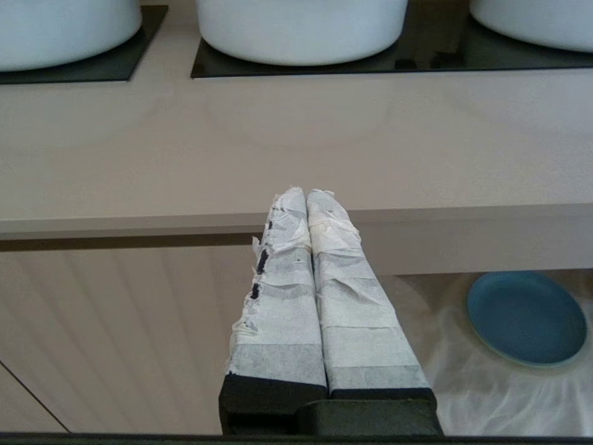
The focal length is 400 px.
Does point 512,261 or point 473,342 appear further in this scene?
point 473,342

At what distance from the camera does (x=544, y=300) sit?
779 millimetres

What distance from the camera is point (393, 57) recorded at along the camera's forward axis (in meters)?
0.581

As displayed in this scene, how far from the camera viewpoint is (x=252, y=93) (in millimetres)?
500

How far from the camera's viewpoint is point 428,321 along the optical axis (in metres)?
0.766

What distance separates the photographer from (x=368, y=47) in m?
0.555

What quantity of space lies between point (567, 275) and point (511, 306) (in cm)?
15.1

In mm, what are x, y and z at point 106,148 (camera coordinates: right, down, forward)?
(-196, -76, 404)

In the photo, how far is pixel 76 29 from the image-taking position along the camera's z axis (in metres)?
0.525

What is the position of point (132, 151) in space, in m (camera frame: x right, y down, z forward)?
(-0.167, -0.072, 0.399)

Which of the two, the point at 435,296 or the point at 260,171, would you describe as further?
the point at 435,296

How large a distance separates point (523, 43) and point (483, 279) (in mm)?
416

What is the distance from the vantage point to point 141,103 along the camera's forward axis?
475 mm

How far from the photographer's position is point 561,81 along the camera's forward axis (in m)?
0.538

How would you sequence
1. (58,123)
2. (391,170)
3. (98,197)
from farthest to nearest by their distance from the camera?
(58,123) > (391,170) > (98,197)

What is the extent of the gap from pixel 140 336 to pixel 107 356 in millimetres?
67

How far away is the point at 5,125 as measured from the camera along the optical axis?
1.428 ft

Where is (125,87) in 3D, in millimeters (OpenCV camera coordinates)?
(-221, -174, 505)

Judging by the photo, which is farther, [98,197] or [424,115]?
[424,115]

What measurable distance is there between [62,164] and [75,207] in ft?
0.247

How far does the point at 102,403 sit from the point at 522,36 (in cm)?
80.9

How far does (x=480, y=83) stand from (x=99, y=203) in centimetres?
47.7

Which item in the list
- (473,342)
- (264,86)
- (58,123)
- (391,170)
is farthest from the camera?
(473,342)
